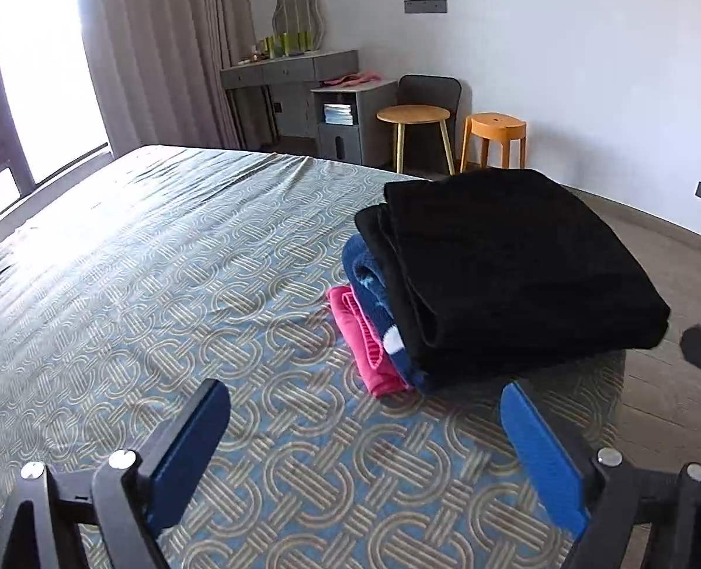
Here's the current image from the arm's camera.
1. Find out if the bed seen at (175, 268) is farther than 1m from the camera
no
2. Find out if the spot at pixel (227, 41) is farther than 0.9m from the camera
yes
3. Find out if the spot at pixel (167, 132) is farther than 4m from the camera
no
4. Find out if the spot at pixel (135, 46) is farther than 3.8m from the camera
no
